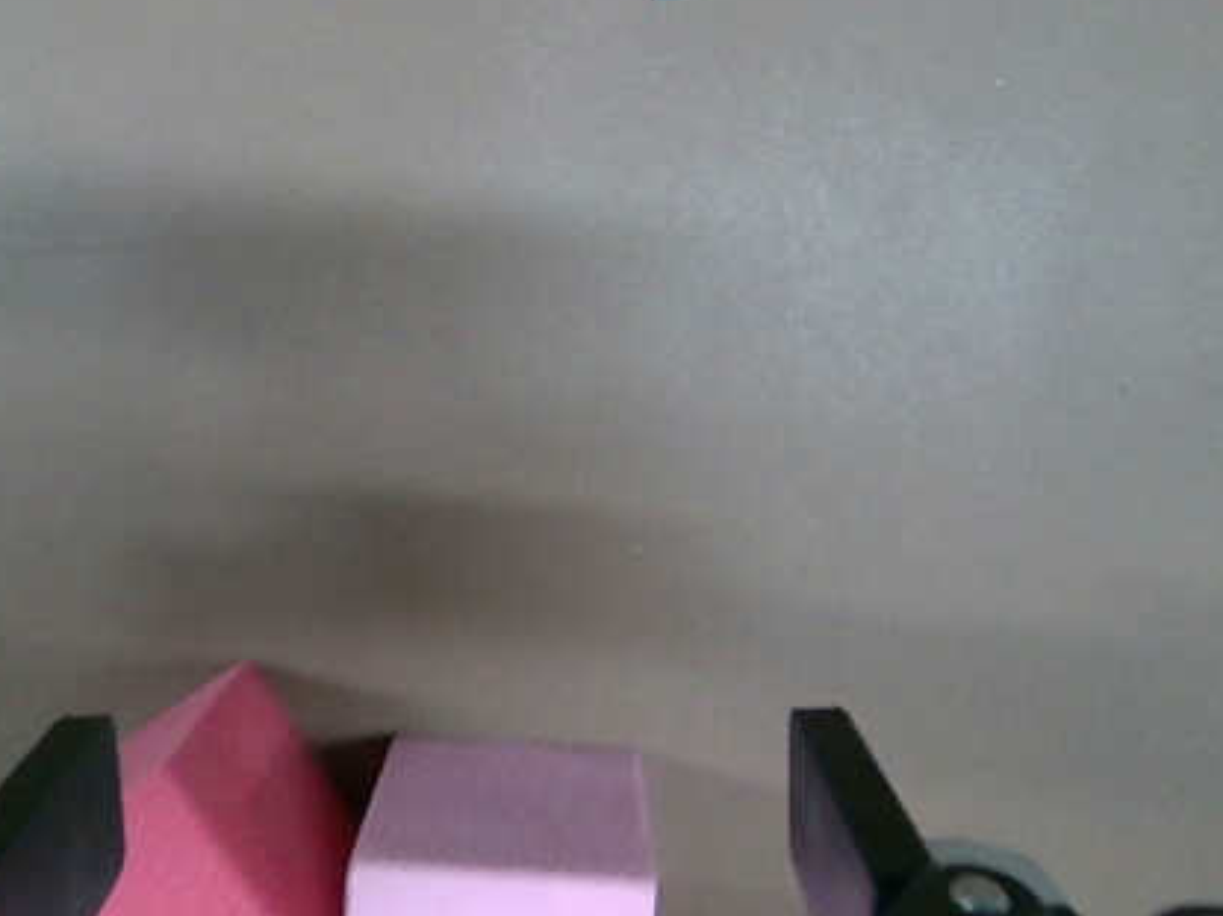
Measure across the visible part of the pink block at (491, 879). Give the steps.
Real size ≈ 6.0 cm
Edges: (349, 872), (655, 889)
Apparent size = √((655 - 349)² + (889 - 872)²) = 306 px
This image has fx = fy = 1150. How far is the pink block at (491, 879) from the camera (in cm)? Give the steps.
Distance = focal length · real size / apparent size = 1150 · 6.0 / 306 = 22.5 cm
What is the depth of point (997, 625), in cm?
27.6
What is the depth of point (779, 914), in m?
0.28
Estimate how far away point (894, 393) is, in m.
0.28
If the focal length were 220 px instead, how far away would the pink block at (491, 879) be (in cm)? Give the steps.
Distance = focal length · real size / apparent size = 220 · 6.0 / 306 = 4.3 cm
